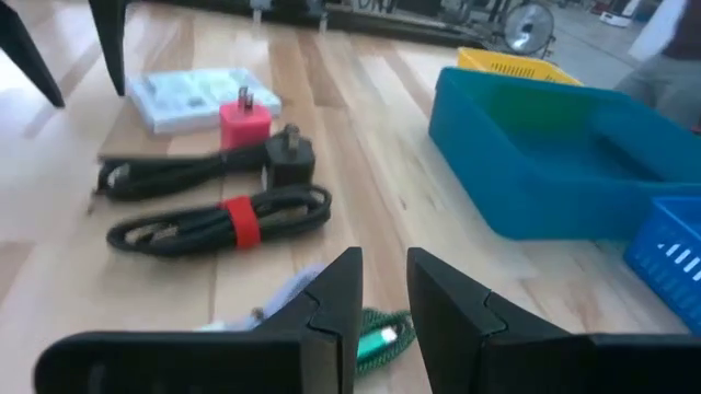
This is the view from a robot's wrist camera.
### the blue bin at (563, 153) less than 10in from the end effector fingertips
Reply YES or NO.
NO

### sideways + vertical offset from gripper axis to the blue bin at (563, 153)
9.4in right, then 1.6in down

